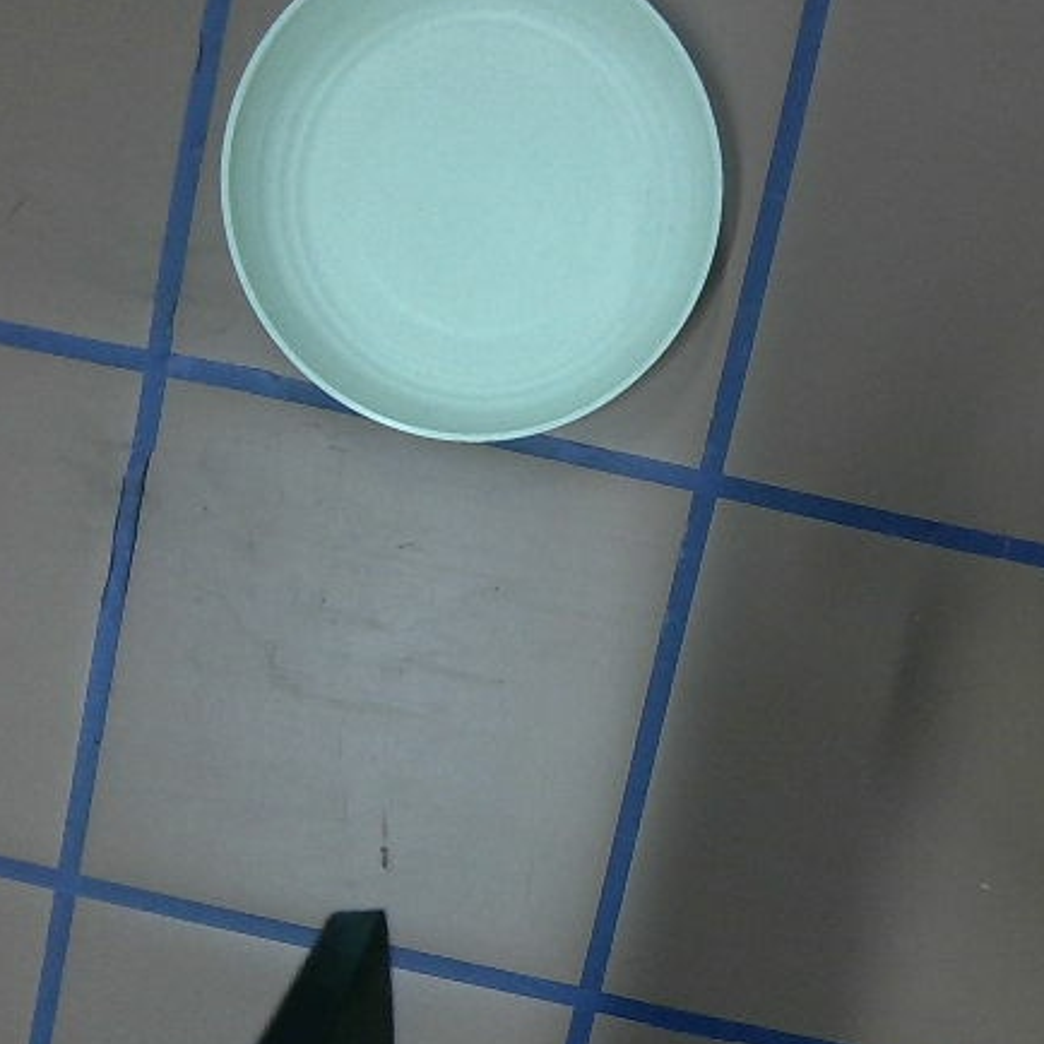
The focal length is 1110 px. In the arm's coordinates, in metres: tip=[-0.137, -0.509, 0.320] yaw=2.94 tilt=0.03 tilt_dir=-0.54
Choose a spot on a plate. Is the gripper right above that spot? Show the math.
Plate: at (472, 150)
Going straight down, the gripper lands at: (688, 593)
Offset right in the picture ≈ -0.088 m
Offset up in the picture ≈ 0.188 m
Picture right, in the arm's axes = (cos(yaw), sin(yaw)) = (cos(2.94), sin(2.94)) = (-0.980, 0.200)
Picture up, in the arm's axes = (-sin(yaw), cos(yaw)) = (-0.200, -0.980)
Move = offset right × picture right + offset up × picture up = -0.088 × (-0.980, 0.200) + 0.188 × (-0.200, -0.980) = (0.049, -0.202) m
New position = tip + move = (-0.137, -0.509) + (0.049, -0.202) = (-0.088, -0.711) m
Distance to move = √(0.049² + (-0.202)²) = 0.208 m
Lined up (within 0.02 m)? 0.208 ≥ 0.02, so no
